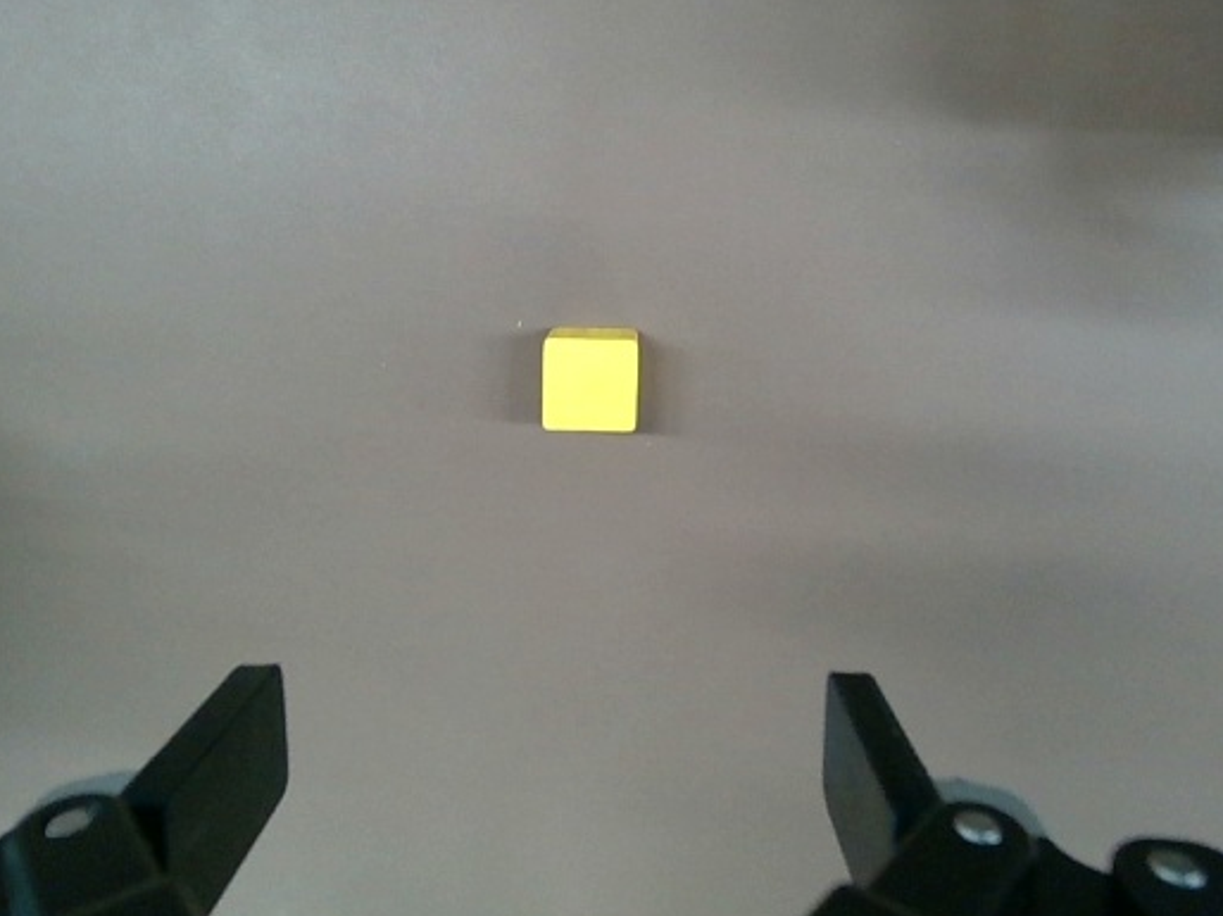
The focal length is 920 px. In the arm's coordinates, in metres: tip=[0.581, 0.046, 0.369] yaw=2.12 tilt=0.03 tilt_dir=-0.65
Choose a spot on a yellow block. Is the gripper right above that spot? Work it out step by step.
Yellow block: pixel (588, 381)
Where the gripper would land: (613, 396)
Gap right in the picture ≈ -0.013 m
Gap up in the picture ≈ 0.008 m
Picture right, in the arm's axes = (cos(yaw), sin(yaw)) = (cos(2.12), sin(2.12)) = (-0.522, 0.853)
Picture up, in the arm's axes = (-sin(yaw), cos(yaw)) = (-0.853, -0.522)
Move = gap right × picture right + gap up × picture up = -0.013 × (-0.522, 0.853) + 0.008 × (-0.853, -0.522) = (0.000, -0.015) m
Target = tip + move = (0.581, 0.046) + (0.000, -0.015) = (0.581, 0.031) m
Length of the move = √(0.000² + (-0.015)²) = 0.015 m
Lined up (within 0.02 m)? 0.015 < 0.02, so yes
